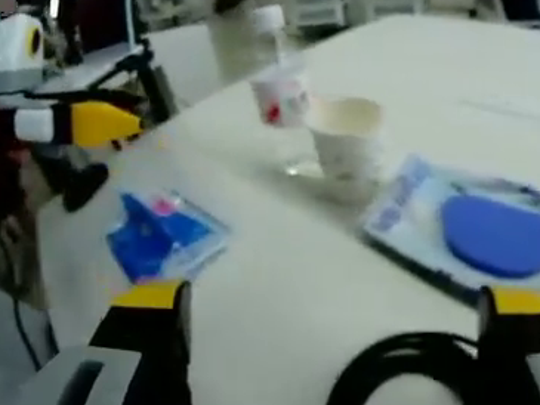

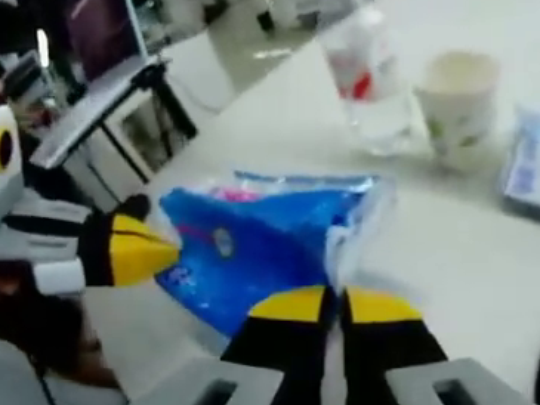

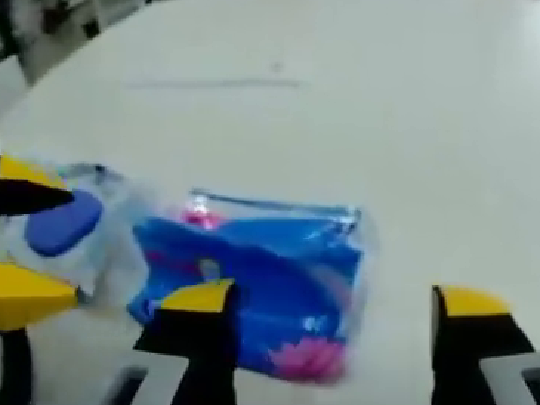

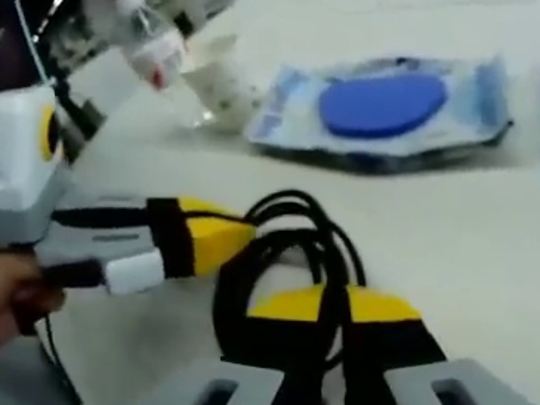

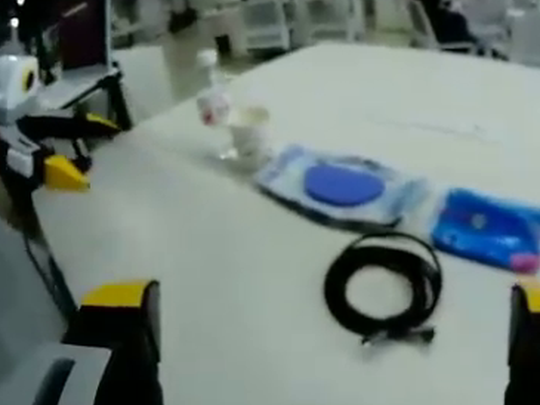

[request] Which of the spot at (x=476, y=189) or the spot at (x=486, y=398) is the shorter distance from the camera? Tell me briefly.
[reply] The spot at (x=486, y=398), I think.
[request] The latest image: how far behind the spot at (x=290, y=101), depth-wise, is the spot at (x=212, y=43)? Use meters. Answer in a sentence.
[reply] My estimate is 3.964 m.
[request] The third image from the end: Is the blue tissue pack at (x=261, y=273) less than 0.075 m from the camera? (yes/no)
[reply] No.
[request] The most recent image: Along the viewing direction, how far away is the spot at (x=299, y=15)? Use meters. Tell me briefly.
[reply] 2.702 m.
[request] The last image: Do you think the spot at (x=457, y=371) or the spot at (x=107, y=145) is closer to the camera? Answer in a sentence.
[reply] The spot at (x=457, y=371) is in front.
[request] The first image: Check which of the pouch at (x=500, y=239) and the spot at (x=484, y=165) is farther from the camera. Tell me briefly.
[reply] Looks like the spot at (x=484, y=165).
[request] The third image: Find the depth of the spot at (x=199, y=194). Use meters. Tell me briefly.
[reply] Close to 0.242 m.
